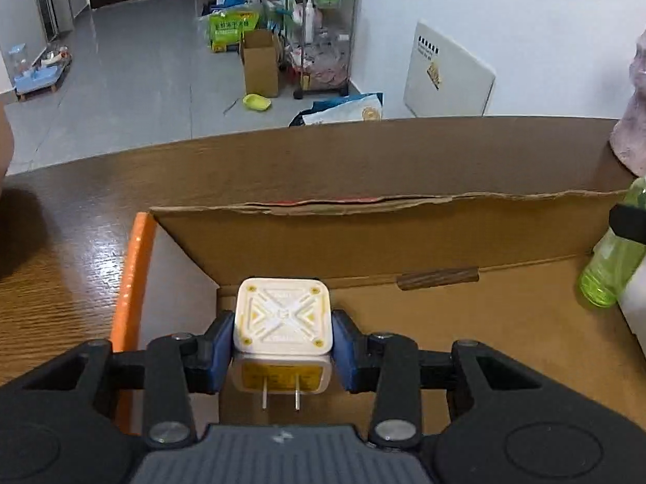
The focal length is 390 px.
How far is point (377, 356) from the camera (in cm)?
10.1
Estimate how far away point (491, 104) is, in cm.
90.3
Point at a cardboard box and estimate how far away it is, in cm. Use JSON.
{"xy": [258, 49], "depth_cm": 171.7}
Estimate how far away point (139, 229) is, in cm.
15.8
